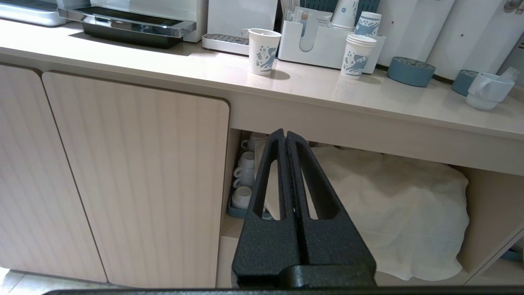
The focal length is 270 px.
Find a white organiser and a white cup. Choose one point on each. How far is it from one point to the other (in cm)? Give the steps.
White organiser: at (324, 55), depth ≈ 73.6 cm
White cup: at (361, 44), depth ≈ 65.5 cm
Offset in the image plane ≈ 7.1 cm
Depth offset = 73.6 - 65.5 = 8.1 cm
Total distance = sqrt(offset in the image plane^2 + depth offset^2) = sqrt(7.1^2 + 8.1^2) = 10.8 cm
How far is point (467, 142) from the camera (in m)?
0.582
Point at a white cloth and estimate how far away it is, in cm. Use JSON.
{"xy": [401, 193], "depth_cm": 81.5}
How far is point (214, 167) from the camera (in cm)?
65.8
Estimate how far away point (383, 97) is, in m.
0.617
